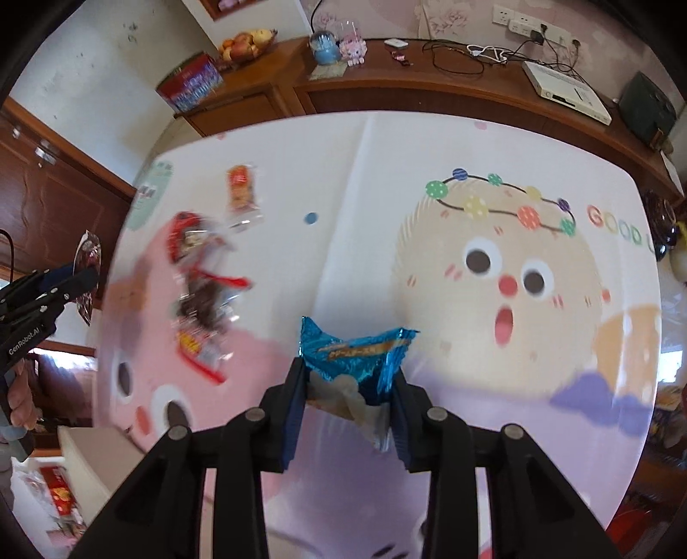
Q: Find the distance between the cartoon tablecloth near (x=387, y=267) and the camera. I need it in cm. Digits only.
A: 17.4
